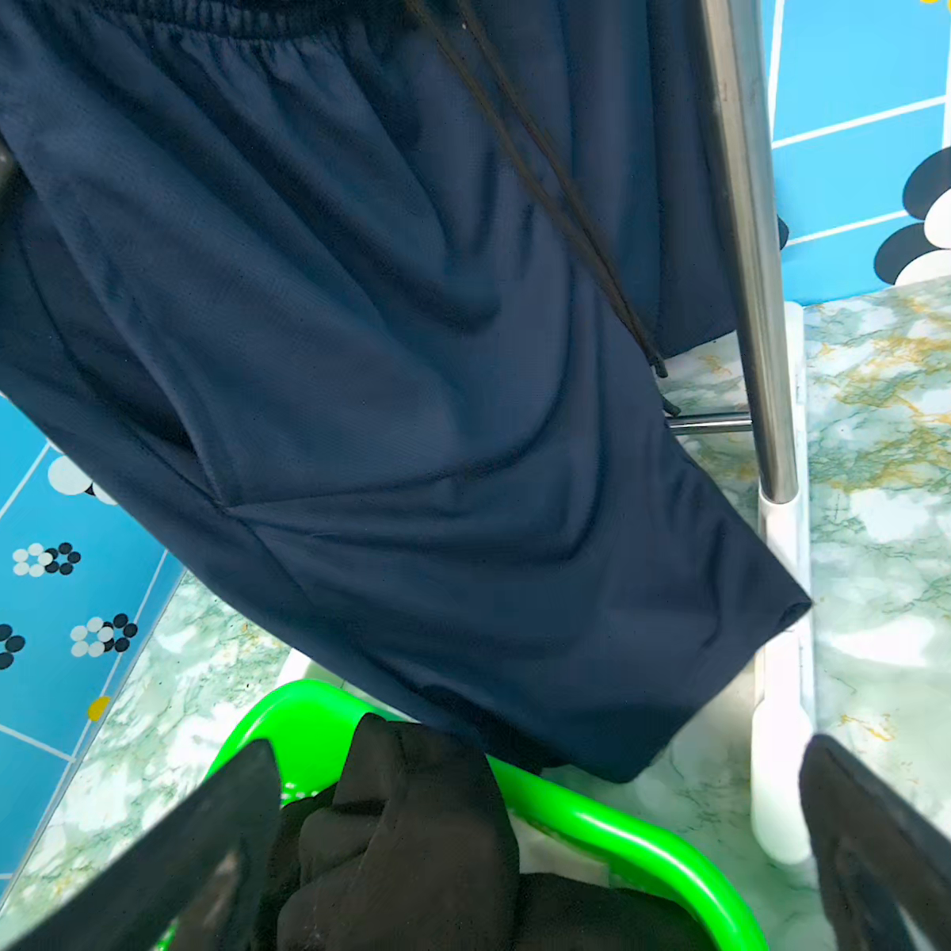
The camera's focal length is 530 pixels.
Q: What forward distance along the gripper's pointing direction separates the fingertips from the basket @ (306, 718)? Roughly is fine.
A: about 21cm
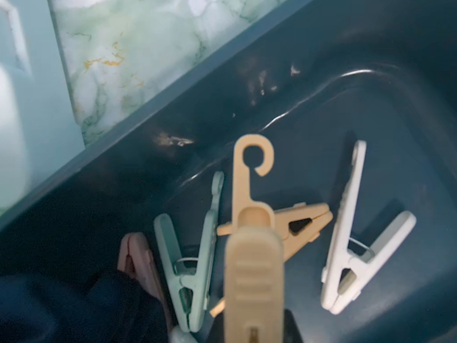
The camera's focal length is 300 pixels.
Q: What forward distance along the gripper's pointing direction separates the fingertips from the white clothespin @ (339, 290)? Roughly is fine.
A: about 4cm
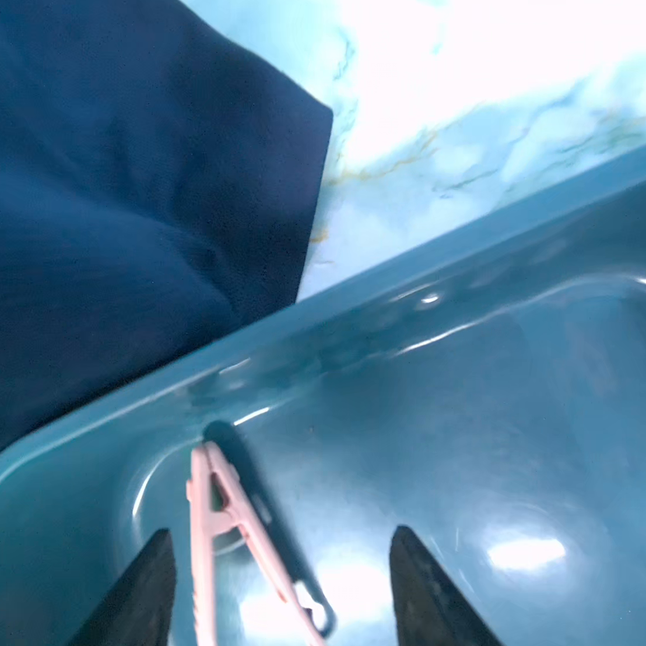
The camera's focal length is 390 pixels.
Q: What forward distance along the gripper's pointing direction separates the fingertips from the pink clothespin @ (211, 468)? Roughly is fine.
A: about 4cm
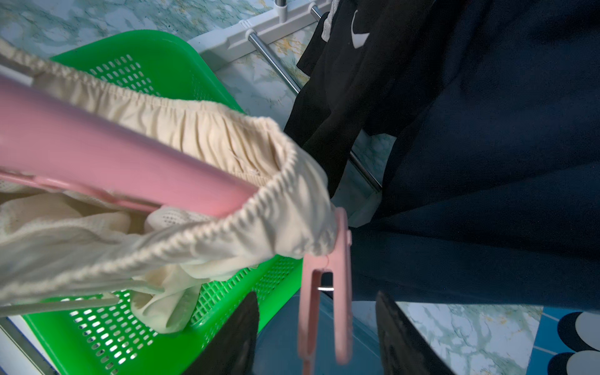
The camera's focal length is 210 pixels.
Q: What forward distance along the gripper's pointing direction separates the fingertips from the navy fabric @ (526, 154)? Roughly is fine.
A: about 8cm
